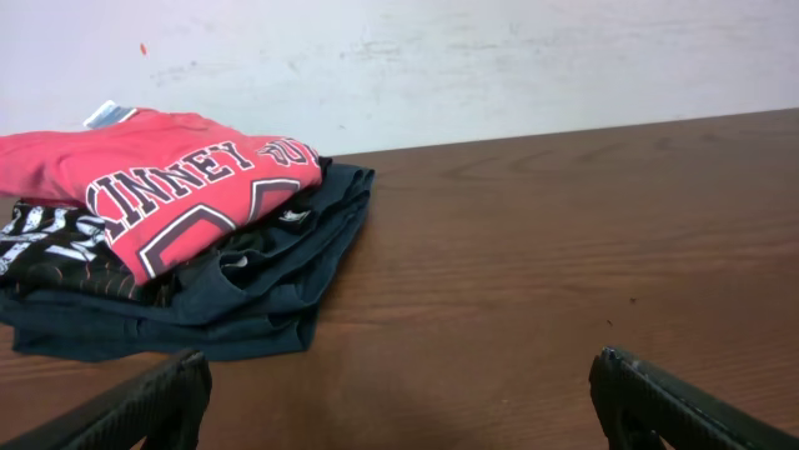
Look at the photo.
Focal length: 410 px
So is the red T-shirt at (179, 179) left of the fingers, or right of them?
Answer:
left
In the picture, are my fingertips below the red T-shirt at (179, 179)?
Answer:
yes
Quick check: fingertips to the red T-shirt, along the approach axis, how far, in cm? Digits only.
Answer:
21
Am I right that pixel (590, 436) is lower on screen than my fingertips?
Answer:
yes
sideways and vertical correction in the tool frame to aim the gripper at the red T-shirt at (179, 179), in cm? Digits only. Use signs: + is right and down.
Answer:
-16, 3
